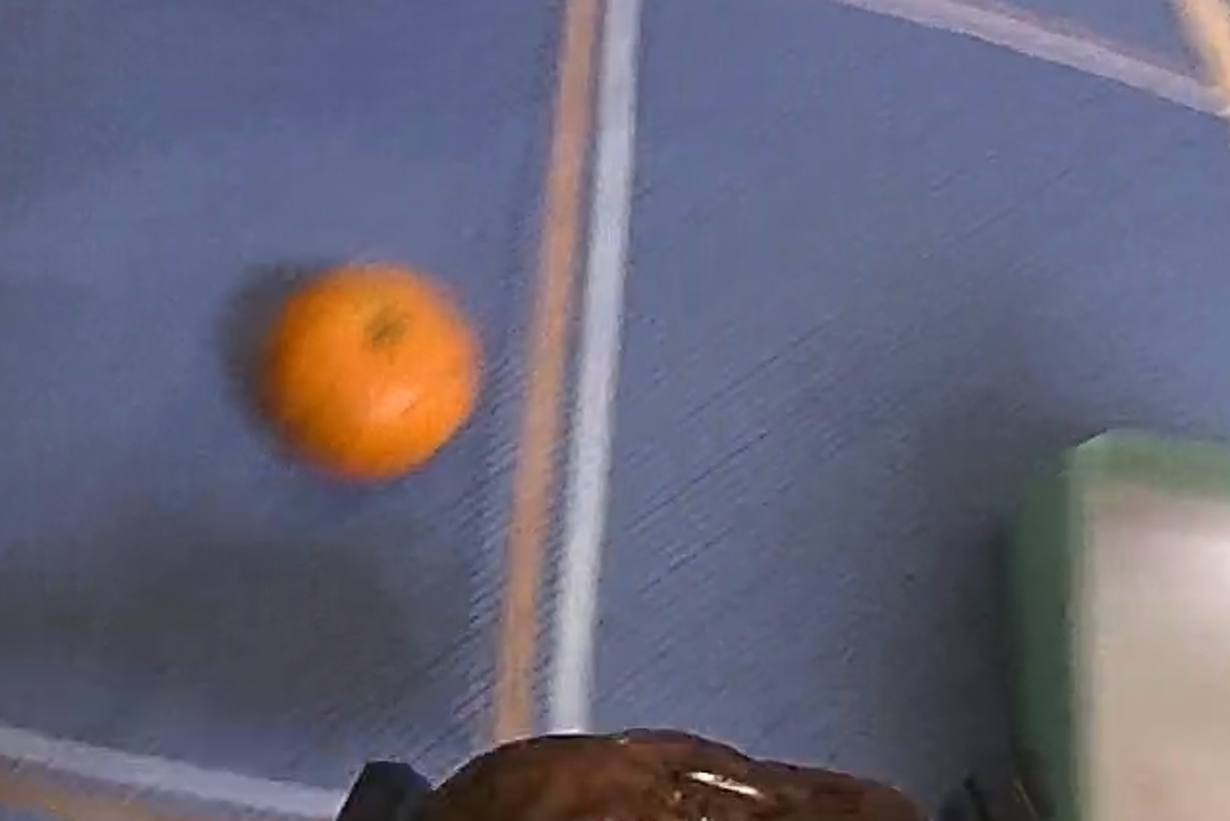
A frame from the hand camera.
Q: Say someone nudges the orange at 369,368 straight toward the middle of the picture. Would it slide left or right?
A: Right
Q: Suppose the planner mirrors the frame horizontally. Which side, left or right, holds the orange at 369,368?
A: Right
